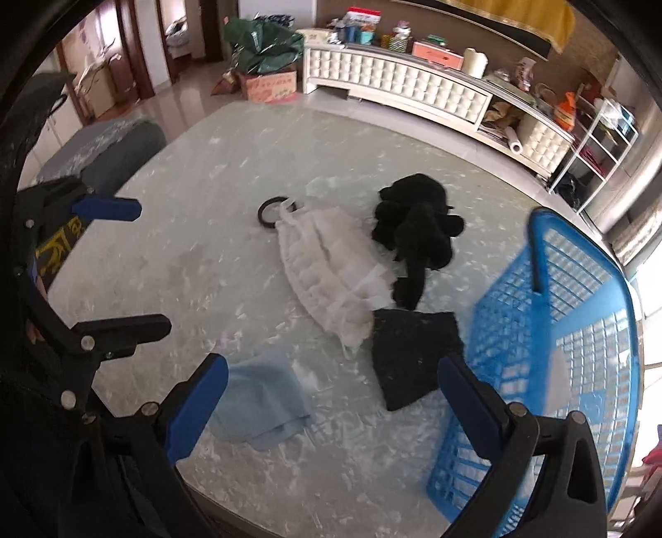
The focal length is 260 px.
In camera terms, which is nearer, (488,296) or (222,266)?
(488,296)

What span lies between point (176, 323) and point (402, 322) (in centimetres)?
22.4

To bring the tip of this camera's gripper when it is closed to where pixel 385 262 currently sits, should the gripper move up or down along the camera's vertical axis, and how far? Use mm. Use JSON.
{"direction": "up", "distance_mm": 57}

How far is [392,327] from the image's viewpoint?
21.4 cm

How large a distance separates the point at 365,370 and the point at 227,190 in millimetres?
283

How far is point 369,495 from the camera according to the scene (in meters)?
0.16

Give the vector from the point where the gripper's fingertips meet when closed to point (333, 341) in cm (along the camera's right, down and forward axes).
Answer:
(-0.1, 1.7, 9.7)

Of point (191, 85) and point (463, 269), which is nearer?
point (463, 269)

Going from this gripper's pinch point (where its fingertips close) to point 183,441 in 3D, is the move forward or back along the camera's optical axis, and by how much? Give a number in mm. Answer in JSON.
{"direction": "back", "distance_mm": 69}

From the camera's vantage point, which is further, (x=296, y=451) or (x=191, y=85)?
(x=191, y=85)

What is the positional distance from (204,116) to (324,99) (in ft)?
2.57

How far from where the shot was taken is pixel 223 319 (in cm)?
22.9

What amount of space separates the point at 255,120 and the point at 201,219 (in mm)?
263

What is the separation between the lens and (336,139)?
0.37m

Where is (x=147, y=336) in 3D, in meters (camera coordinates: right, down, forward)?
(-0.092, 0.027, 0.100)

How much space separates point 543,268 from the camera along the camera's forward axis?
0.12 metres

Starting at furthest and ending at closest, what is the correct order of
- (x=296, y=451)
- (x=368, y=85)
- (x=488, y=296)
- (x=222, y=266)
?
1. (x=368, y=85)
2. (x=222, y=266)
3. (x=488, y=296)
4. (x=296, y=451)

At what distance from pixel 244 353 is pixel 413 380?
0.15 m

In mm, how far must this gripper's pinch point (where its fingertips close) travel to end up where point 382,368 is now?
93

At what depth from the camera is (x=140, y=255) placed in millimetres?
257

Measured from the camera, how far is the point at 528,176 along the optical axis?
3.722ft

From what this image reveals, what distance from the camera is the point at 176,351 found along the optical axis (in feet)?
0.69

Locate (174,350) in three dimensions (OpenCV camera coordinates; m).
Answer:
(-0.158, 0.067, 0.210)

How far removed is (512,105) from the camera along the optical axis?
100.8 cm

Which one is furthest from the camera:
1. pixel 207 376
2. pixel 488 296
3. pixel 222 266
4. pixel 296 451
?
pixel 222 266

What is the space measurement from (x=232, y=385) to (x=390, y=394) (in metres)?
0.14

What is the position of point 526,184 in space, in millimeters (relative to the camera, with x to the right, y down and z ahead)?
(1145, -579, 1094)
